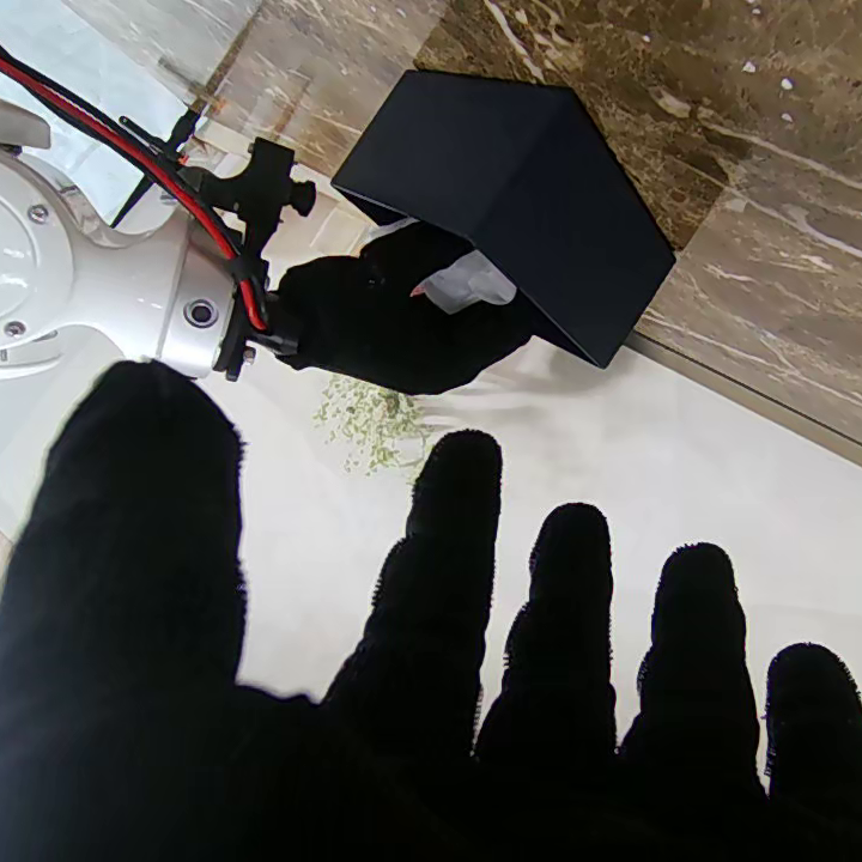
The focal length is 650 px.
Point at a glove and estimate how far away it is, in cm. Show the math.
Pixel: (377, 333)
Endpoints: (373, 241), (428, 393)
Span in pixels = √((428 - 373)² + (393 - 241)²) = 162 px
True span ≈ 8.3 cm
Depth = focal length × true span / span in pixels = 650 × 8.3 / 162 = 33.3 cm
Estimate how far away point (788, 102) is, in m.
0.201
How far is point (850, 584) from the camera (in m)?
0.536
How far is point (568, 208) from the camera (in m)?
0.296
